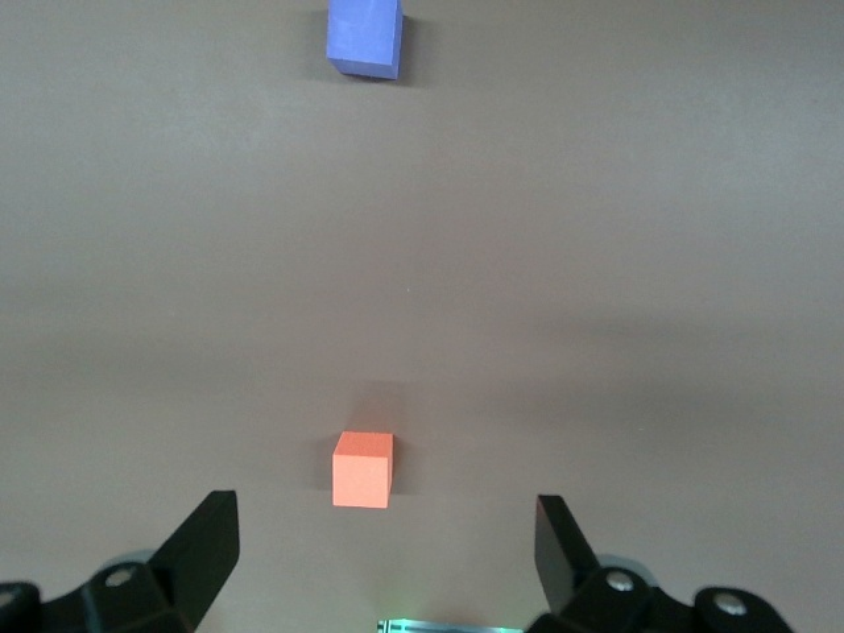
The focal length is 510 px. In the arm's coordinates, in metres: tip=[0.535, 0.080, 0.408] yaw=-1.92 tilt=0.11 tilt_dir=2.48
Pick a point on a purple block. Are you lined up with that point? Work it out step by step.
Purple block: pixel (363, 36)
Where the gripper would land: (424, 291)
Gap right in the picture ≈ -0.050 m
Gap up in the picture ≈ 0.239 m
Picture right, in the arm's axes = (cos(yaw), sin(yaw)) = (cos(-1.92), sin(-1.92)) = (-0.342, -0.940)
Picture up, in the arm's axes = (-sin(yaw), cos(yaw)) = (0.940, -0.342)
Move = gap right * picture right + gap up * picture up = -0.050 * (-0.342, -0.940) + 0.239 * (0.940, -0.342) = (0.242, -0.035) m
New position = tip + move = (0.535, 0.080) + (0.242, -0.035) = (0.777, 0.045) m
Distance to move = sqrt(0.242^2 + (-0.035)^2) = 0.245 m
Lined up (within 0.02 m)? 0.245 >= 0.02, so no
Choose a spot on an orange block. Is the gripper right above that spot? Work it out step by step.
Orange block: pixel (363, 470)
Where the gripper would land: (424, 291)
Gap right in the picture ≈ -0.067 m
Gap up in the picture ≈ -0.192 m
Picture right, in the arm's axes = (cos(yaw), sin(yaw)) = (cos(-1.92), sin(-1.92)) = (-0.342, -0.940)
Picture up, in the arm's axes = (-sin(yaw), cos(yaw)) = (0.940, -0.342)
Move = gap right * picture right + gap up * picture up = -0.067 * (-0.342, -0.940) + (-0.192) * (0.940, -0.342) = (-0.158, 0.129) m
New position = tip + move = (0.535, 0.080) + (-0.158, 0.129) = (0.377, 0.209) m
Distance to move = sqrt((-0.158)^2 + 0.129^2) = 0.204 m
Lined up (within 0.02 m)? 0.204 >= 0.02, so no
